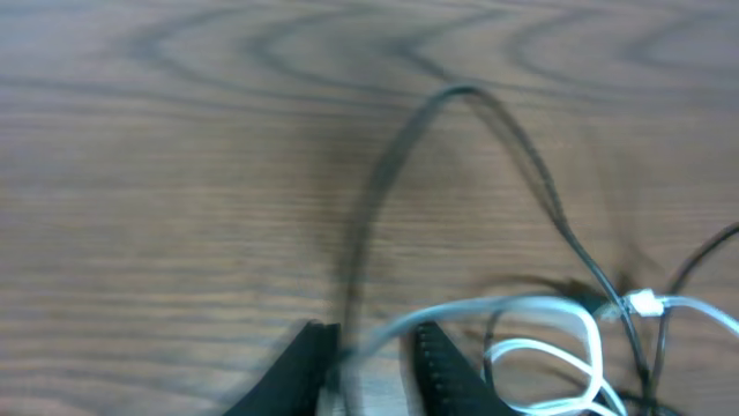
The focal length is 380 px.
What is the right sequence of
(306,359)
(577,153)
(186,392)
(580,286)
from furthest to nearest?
(577,153) → (580,286) → (186,392) → (306,359)

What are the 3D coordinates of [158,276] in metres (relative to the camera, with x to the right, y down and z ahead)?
(-0.140, 0.045, 0.244)

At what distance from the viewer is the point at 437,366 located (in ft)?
0.236

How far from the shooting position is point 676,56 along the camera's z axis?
314 millimetres

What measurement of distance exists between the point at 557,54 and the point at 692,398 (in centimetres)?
26.8

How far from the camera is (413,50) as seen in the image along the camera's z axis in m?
0.296

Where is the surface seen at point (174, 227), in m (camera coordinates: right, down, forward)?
(-0.133, 0.013, 0.252)

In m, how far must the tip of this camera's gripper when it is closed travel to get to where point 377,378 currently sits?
0.163

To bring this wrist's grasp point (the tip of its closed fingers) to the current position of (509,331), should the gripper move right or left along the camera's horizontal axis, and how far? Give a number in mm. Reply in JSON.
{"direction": "right", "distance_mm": 94}

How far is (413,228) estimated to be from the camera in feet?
0.866

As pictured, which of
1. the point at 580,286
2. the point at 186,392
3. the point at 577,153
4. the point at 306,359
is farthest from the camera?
the point at 577,153

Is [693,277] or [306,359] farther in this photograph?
[693,277]

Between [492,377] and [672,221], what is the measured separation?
7.16 inches

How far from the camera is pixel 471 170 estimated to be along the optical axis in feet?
0.909

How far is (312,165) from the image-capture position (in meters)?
0.269

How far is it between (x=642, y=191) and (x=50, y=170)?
1.405 ft

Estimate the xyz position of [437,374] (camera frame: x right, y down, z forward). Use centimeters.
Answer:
(1.2, 3.2, 7.1)

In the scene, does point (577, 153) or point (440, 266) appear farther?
point (577, 153)

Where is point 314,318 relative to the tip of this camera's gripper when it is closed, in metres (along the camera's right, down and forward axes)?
(-0.037, 0.038, 0.150)

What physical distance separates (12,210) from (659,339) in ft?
1.474

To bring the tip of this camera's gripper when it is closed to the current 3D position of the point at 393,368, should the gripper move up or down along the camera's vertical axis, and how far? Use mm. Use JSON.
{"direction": "down", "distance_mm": 69}

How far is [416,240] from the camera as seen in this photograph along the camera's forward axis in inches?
10.31

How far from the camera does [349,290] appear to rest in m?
0.251

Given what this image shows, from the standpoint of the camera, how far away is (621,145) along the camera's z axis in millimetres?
291

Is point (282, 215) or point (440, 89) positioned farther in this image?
point (440, 89)

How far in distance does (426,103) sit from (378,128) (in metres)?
0.043

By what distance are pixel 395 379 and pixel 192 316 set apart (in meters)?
0.137
